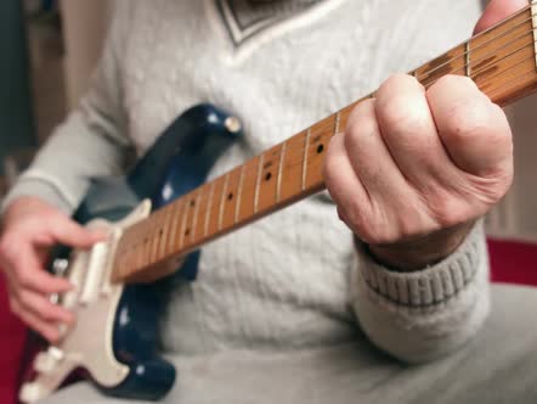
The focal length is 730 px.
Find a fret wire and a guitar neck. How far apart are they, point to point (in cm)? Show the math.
Fret wire: at (281, 172), depth ~ 54.0 cm
Guitar neck: at (306, 157), depth ~ 52.1 cm
Gap across the image ~ 2.1 cm
Depth gap = 54.0 - 52.1 = 1.9 cm
Straight-line distance = sqrt(gap across the image**2 + depth gap**2) = sqrt(2.1**2 + 1.9**2) = 2.8 cm
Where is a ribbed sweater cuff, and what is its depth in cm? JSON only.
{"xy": [425, 278], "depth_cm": 56.0}
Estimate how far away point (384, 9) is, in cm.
75.7
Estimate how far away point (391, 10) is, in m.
0.75
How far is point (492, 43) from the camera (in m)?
0.46
